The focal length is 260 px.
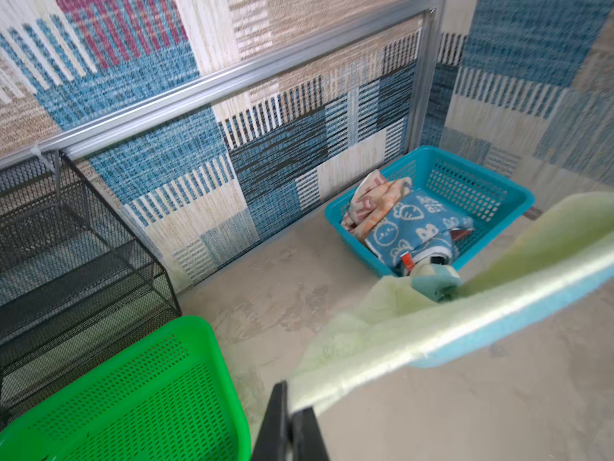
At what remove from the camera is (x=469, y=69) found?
2.053ft

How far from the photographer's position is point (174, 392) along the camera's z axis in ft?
1.537

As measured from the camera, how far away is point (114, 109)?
36.3 cm

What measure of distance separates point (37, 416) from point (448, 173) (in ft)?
3.013

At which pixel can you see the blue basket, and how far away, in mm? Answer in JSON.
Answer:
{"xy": [510, 187], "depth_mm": 563}

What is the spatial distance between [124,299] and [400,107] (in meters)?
0.836

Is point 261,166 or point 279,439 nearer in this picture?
point 279,439

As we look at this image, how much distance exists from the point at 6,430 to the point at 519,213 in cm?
93.2

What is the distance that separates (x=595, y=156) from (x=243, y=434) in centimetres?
77.0

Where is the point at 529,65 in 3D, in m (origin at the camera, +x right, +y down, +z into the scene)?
(0.441, -0.308, 0.536)

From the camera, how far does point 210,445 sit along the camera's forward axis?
1.370 feet

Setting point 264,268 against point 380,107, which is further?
point 380,107

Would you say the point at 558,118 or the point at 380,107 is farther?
the point at 380,107

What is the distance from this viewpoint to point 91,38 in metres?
0.306

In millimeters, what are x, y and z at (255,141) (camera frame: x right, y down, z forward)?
(-113, -179, 540)

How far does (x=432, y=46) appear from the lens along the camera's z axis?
0.657 m

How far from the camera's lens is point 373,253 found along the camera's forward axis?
0.549 metres

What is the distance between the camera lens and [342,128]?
670mm
